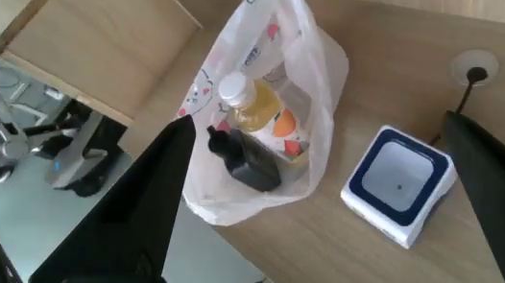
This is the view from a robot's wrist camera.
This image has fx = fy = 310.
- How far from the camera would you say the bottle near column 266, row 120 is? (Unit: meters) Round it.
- 0.39 m.
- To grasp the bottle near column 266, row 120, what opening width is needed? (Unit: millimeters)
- 61 mm.
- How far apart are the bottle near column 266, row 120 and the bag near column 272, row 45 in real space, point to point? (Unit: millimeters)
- 178 mm.
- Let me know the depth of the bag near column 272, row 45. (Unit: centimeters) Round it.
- 51 cm.
